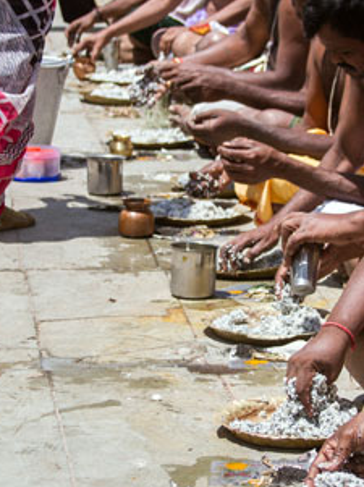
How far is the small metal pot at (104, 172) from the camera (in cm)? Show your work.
Edges: (104, 154), (104, 196)
Actual span ≈ 22.7 cm
Span in pixels = 196 - 154 = 42 px
Focal length ≈ 1220 px
Distance from the camera = focal length × actual span / span in pixels = 1220 × 22.7 / 42 = 659.4 cm
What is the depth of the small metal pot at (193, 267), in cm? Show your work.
Edges: (193, 241), (193, 299)
Actual span ≈ 23.4 cm
Span in pixels = 299 - 241 = 58 px
Distance from the camera = focal length × actual span / span in pixels = 1220 × 23.4 / 58 = 492.2 cm
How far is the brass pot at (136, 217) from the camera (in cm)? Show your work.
Edges: (136, 197), (136, 238)
Actual span ≈ 19.8 cm
Span in pixels = 238 - 197 = 41 px
Distance from the camera = focal length × actual span / span in pixels = 1220 × 19.8 / 41 = 589.2 cm
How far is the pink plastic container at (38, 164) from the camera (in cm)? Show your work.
Edges: (14, 177), (61, 177)
Actual span ≈ 26.4 cm
Span in pixels = 61 - 14 = 47 px
Distance from the camera = focal length × actual span / span in pixels = 1220 × 26.4 / 47 = 685.3 cm
